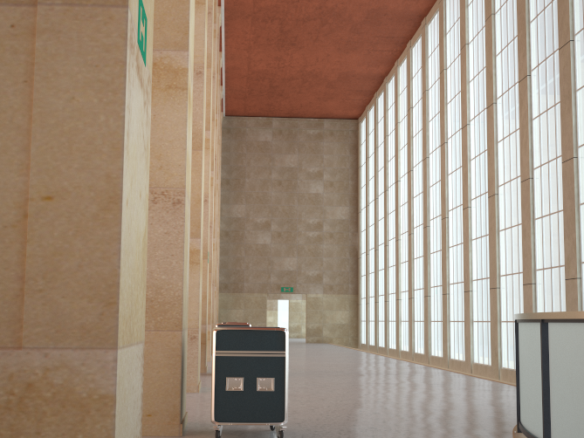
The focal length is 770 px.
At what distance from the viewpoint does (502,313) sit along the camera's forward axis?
28503 millimetres

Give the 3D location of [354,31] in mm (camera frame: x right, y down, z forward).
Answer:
(3406, -10173, 42446)

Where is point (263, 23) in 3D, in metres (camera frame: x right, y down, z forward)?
(-1.54, -10.36, 41.35)

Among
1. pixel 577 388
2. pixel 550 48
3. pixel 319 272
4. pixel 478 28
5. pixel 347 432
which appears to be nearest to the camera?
pixel 577 388

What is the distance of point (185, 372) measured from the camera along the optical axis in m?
11.9

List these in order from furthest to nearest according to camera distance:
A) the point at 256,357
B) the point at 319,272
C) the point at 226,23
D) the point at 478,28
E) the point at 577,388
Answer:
the point at 319,272
the point at 226,23
the point at 478,28
the point at 256,357
the point at 577,388

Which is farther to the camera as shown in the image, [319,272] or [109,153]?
[319,272]

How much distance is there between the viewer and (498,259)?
1136 inches

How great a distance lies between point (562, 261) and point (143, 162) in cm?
2023

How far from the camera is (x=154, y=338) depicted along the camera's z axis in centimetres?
1091

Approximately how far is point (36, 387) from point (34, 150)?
139cm

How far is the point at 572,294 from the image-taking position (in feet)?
73.8

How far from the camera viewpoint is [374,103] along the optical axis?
2140 inches

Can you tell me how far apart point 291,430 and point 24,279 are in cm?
770

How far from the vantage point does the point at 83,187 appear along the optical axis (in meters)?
4.55

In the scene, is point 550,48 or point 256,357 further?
point 550,48

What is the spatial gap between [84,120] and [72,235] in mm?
690

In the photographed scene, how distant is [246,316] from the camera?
58.0 meters

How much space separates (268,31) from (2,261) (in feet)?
129

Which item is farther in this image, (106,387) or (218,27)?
(218,27)

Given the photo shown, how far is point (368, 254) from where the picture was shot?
55.2m

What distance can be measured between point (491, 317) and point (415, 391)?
11.8 meters

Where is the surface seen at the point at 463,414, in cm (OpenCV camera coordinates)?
(307, 350, 1380)
